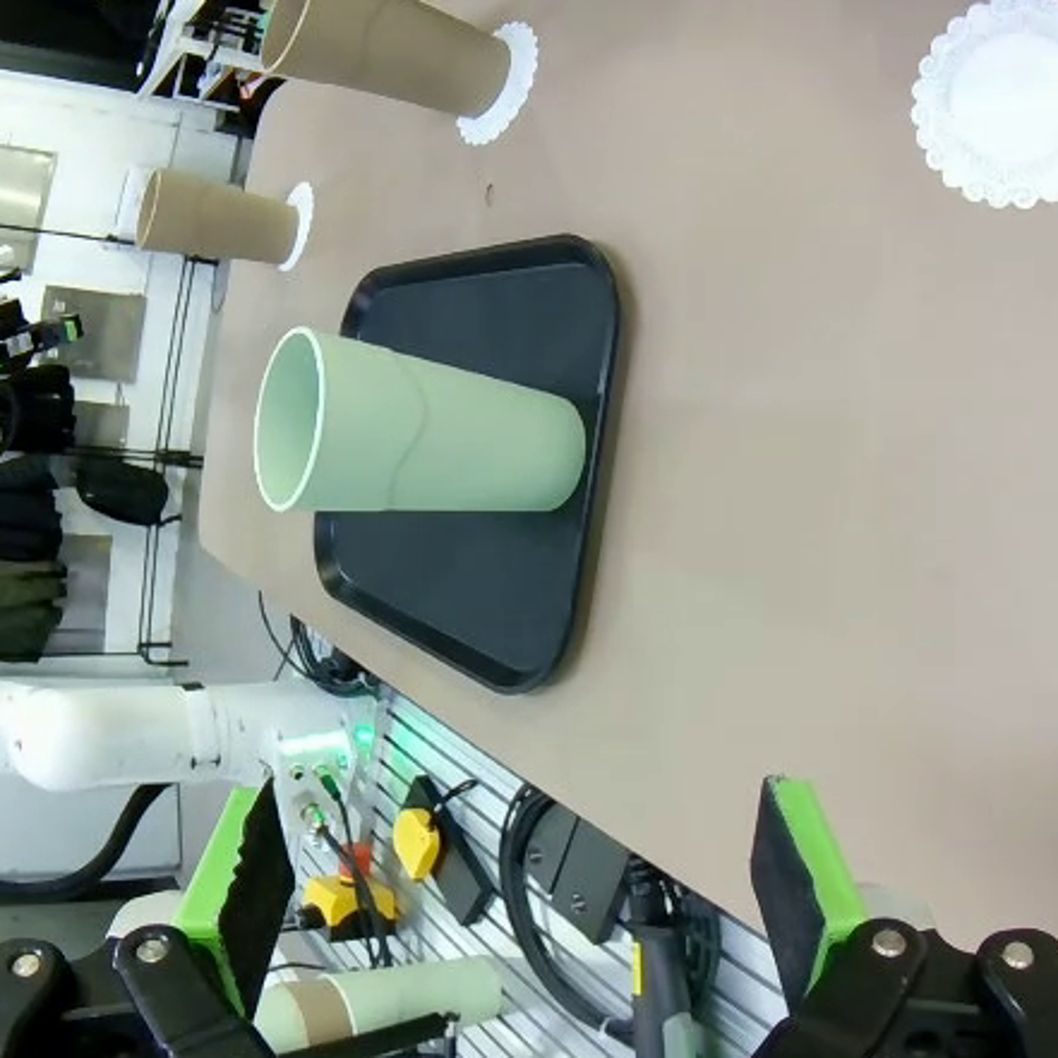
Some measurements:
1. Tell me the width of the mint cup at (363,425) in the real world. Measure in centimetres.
7.3 centimetres
